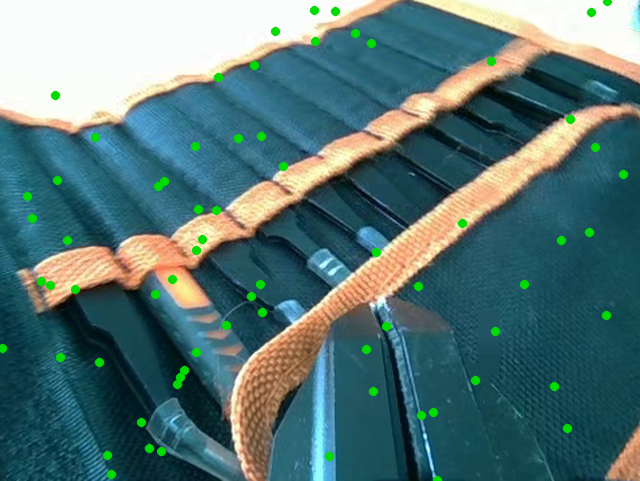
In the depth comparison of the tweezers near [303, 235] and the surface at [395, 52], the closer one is the tweezers near [303, 235].
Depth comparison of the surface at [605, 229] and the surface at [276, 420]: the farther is the surface at [605, 229].
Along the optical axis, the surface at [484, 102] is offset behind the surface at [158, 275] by 5.5 cm.
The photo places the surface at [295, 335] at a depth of 9.9 cm.
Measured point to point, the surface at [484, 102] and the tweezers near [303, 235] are 8.3 cm apart.
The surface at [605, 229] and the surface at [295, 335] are 8.1 cm apart.
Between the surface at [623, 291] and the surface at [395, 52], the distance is 12.3 cm.
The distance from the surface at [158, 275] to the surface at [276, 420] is 4.6 cm.
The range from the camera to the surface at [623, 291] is 11.3 cm.
